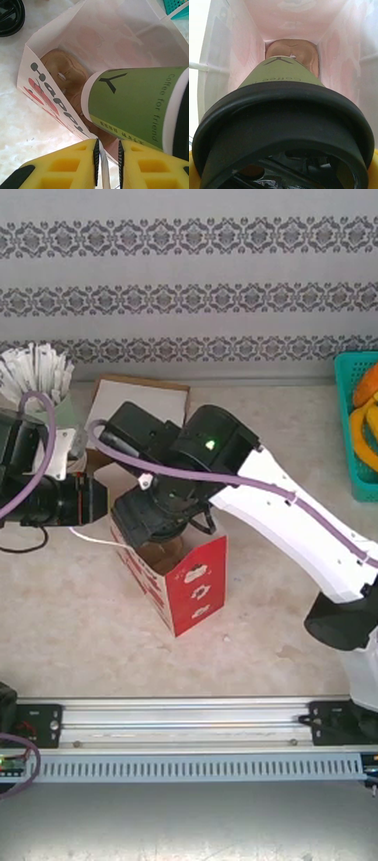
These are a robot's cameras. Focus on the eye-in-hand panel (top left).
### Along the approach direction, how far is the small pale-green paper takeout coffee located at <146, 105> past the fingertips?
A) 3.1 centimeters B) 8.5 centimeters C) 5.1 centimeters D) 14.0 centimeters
A) 3.1 centimeters

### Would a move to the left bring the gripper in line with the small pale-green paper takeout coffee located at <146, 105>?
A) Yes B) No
B) No

